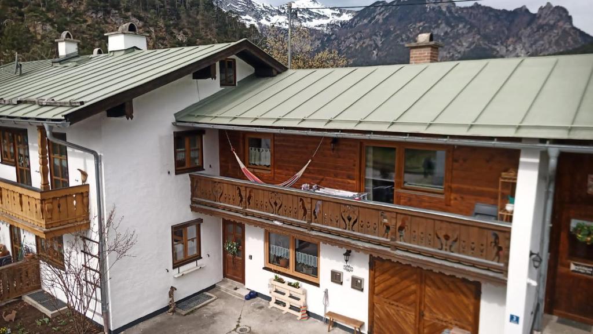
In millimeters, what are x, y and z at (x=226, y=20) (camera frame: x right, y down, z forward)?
(-12614, -26318, 78438)

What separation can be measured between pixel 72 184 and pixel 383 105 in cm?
963

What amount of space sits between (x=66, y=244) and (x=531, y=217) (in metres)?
13.4

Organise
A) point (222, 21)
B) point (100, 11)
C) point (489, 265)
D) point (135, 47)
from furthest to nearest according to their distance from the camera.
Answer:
point (222, 21), point (100, 11), point (135, 47), point (489, 265)

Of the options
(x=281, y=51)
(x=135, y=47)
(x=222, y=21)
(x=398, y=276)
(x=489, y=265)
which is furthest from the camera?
(x=222, y=21)

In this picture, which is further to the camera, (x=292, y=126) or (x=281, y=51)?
(x=281, y=51)

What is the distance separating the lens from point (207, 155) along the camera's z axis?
1552 centimetres

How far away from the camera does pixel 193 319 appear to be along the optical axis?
1415 centimetres

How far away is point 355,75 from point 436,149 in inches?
197

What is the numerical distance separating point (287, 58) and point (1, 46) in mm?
28860

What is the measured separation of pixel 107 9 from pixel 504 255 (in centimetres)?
6541

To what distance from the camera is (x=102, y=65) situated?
16.7 meters

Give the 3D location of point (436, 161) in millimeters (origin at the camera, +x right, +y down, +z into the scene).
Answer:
(3556, -139, 11078)

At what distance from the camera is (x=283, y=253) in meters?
14.7

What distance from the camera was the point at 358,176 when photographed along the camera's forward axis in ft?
41.0

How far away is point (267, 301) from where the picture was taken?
15172mm

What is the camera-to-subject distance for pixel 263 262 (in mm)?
15242

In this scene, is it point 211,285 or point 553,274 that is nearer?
point 553,274

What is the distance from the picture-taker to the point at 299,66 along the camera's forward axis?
39312mm

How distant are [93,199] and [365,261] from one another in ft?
26.6

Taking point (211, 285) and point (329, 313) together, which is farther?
point (211, 285)

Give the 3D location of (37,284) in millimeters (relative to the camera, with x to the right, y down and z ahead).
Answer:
(-9202, 4173, 15570)

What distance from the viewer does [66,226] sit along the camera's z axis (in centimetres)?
1229
